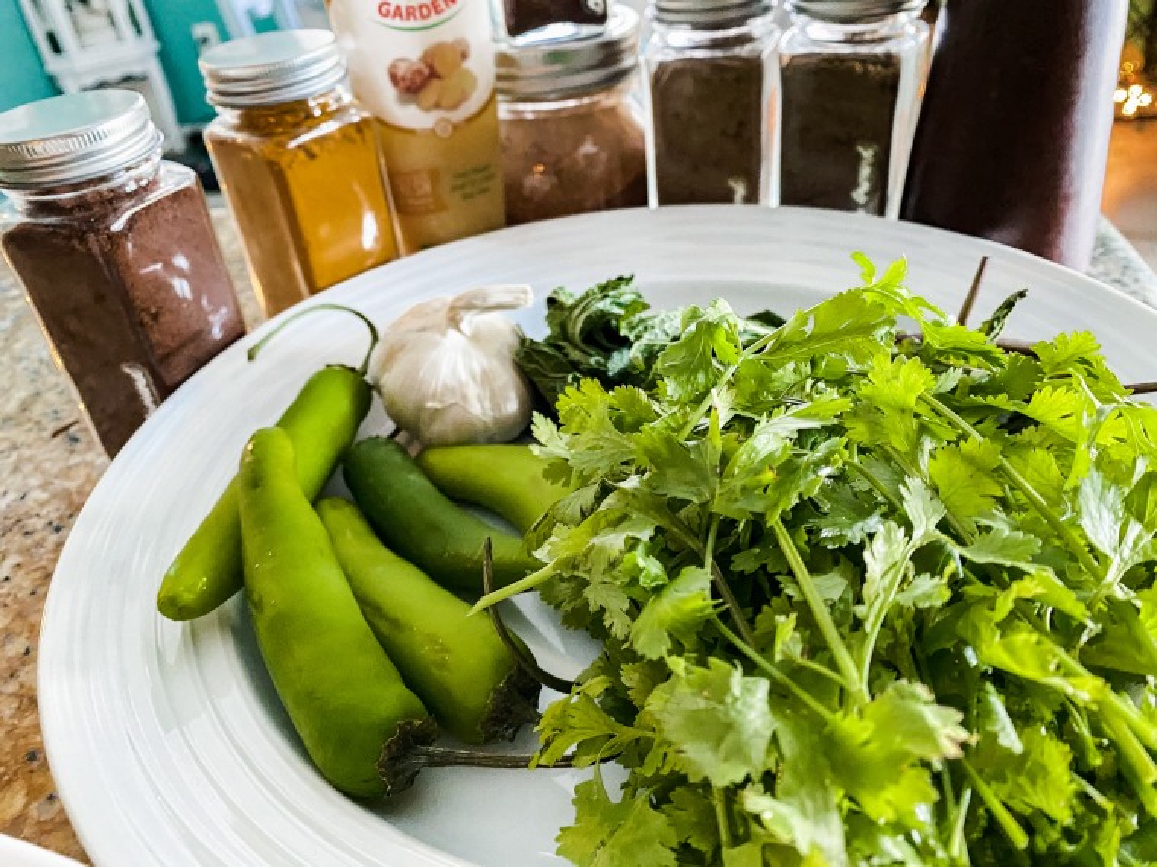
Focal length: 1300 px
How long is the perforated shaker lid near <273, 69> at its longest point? 45 millimetres
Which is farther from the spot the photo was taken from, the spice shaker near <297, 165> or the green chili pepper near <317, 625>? The spice shaker
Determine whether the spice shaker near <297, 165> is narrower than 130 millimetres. Yep
